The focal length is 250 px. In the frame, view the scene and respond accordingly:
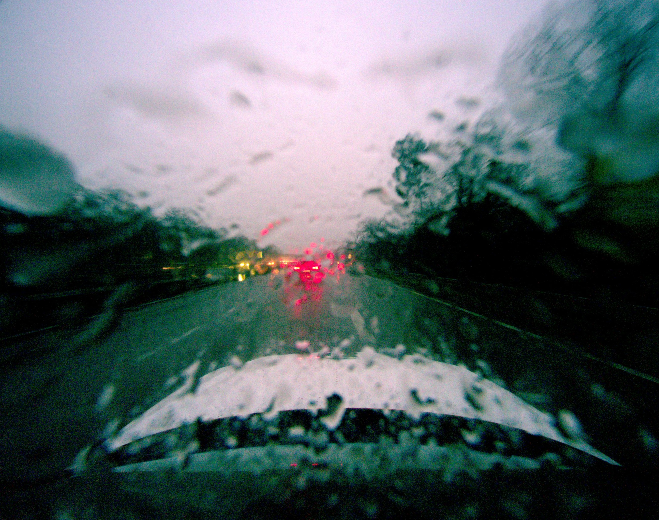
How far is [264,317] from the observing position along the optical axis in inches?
267

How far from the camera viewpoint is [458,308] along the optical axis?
7.86m

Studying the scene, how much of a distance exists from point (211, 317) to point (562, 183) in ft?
29.6

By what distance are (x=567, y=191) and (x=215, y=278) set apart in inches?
782

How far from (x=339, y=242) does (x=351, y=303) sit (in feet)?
138

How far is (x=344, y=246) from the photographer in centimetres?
5060

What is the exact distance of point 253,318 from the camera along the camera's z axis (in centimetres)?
666

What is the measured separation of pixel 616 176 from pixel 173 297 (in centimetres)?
1432

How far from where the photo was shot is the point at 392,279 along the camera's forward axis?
730 inches

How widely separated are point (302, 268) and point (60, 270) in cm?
1046

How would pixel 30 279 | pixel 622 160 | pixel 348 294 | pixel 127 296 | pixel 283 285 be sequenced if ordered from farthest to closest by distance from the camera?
pixel 348 294 > pixel 283 285 > pixel 127 296 > pixel 30 279 > pixel 622 160

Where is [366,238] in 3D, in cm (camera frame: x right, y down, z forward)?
(657, -408, 5015)

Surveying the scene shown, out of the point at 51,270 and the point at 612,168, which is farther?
the point at 51,270

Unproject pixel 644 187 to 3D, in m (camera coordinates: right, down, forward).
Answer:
(6.39, -1.45, 5.08)

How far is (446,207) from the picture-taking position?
25099 mm

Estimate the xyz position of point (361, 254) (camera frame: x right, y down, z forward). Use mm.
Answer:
(5520, -848, 50446)

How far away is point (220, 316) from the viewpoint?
22.8ft

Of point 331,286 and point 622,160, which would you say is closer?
point 622,160

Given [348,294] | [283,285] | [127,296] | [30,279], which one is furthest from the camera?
[348,294]

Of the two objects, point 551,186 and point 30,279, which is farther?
point 30,279

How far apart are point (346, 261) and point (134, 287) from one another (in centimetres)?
4103

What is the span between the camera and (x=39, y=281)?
761 cm

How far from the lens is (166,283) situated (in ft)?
42.7
